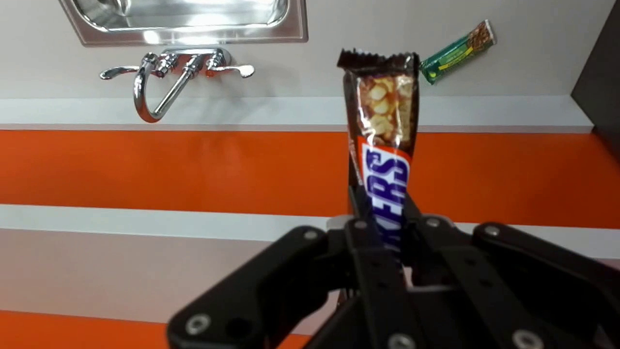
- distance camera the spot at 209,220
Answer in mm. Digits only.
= 295
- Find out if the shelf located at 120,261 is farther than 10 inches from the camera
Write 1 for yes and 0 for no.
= 1
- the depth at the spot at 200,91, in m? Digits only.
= 0.800
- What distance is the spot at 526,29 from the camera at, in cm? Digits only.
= 64.0
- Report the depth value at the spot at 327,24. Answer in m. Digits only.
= 0.671
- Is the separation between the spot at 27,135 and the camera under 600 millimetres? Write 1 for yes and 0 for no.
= 0
